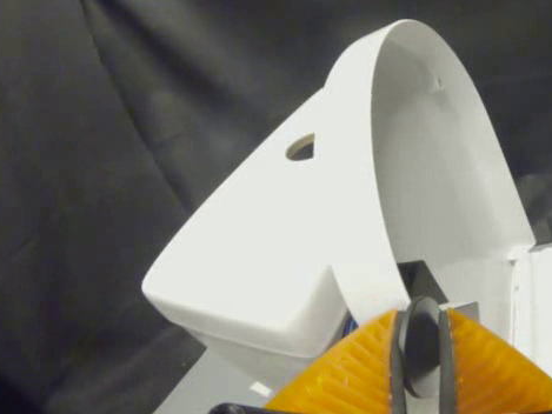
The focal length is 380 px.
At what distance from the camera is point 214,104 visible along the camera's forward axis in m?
0.892

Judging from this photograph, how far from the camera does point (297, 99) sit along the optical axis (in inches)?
32.01

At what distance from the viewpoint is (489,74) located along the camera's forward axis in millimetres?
622

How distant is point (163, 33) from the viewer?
2.628ft

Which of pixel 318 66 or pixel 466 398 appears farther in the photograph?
pixel 318 66

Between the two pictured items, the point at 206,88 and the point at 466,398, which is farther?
the point at 206,88

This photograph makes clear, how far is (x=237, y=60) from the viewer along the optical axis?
2.638 ft

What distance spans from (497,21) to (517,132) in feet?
0.956

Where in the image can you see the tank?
(240, 254)

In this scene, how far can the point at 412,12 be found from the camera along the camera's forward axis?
603 mm

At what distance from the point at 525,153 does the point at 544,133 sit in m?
0.073

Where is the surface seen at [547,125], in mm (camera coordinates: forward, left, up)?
(640, -572, 199)

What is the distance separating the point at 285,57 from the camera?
0.761m

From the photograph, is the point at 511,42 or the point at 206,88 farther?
the point at 206,88

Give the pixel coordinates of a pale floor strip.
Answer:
[193,407]

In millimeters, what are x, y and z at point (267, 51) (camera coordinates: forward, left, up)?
(765, 41, 377)

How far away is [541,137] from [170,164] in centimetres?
94.7

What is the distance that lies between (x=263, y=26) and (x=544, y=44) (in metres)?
0.593

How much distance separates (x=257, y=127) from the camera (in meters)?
0.896
